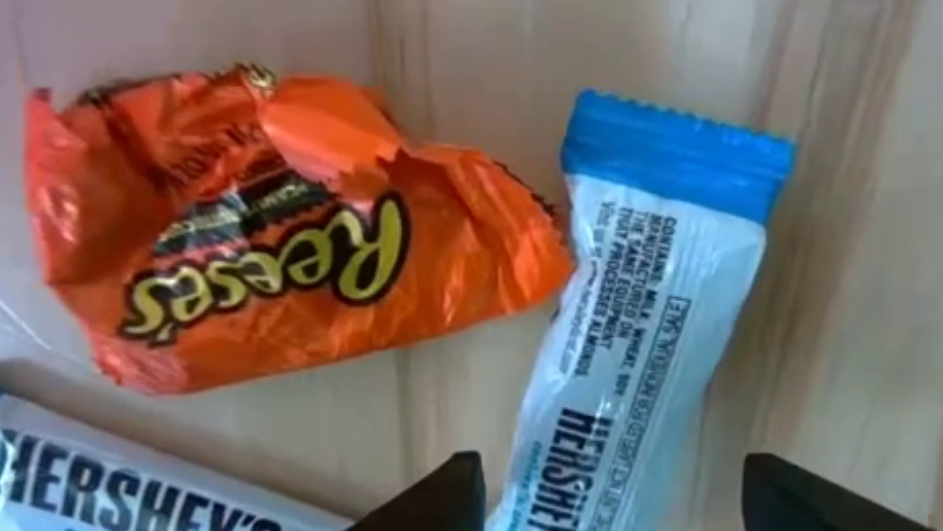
Quick question, how long is the orange candy? Answer in cm. 7.1
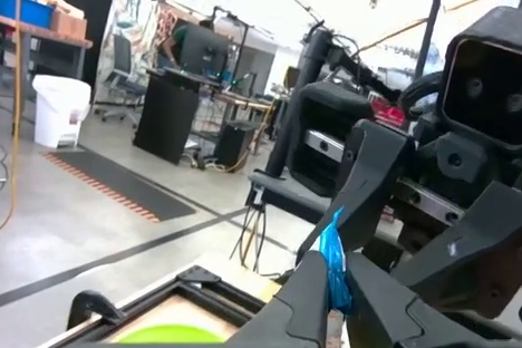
Quick question, how long is the bucket at x=64, y=93? Answer in cm. 62.1
